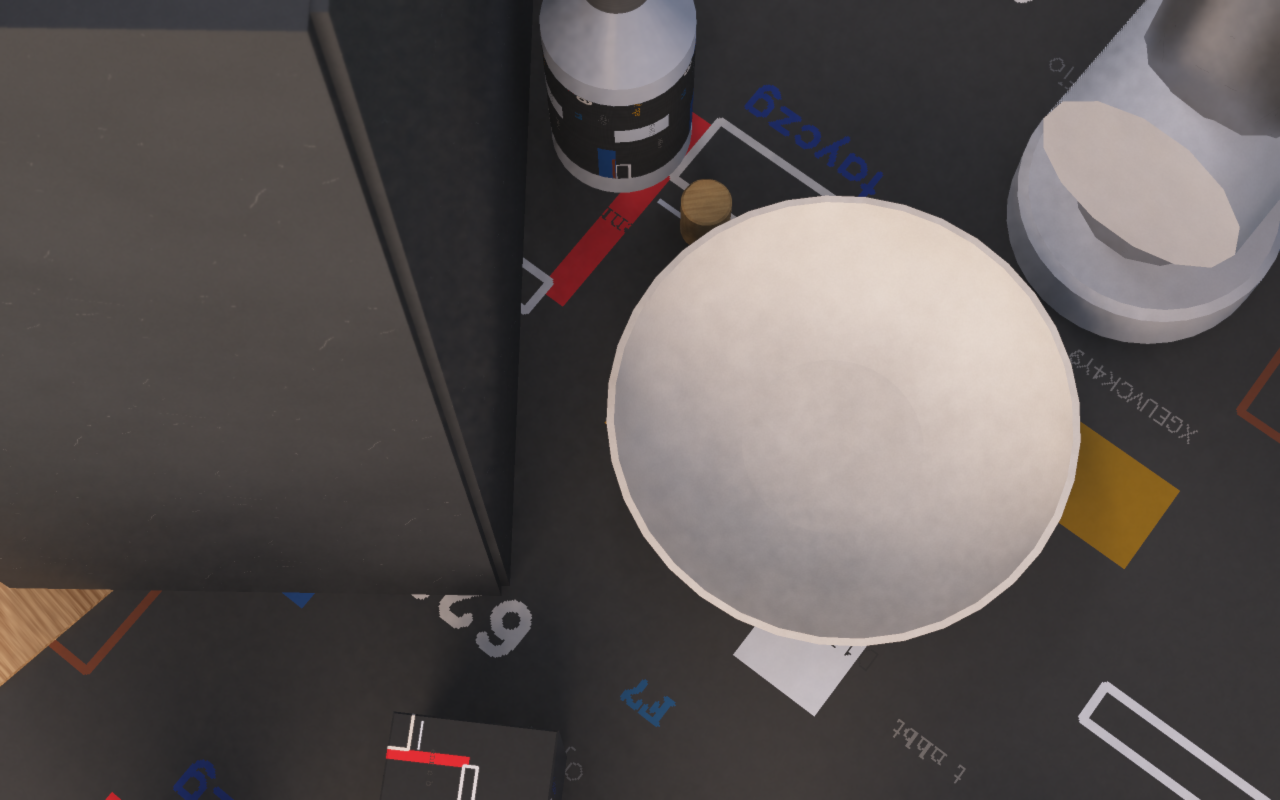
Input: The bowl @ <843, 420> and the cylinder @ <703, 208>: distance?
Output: Close to 4.4 inches.
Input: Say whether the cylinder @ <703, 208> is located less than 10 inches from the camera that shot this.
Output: No.
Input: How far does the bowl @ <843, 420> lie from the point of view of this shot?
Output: About 32.6 inches from the camera.
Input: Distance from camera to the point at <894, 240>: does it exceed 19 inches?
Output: Yes.
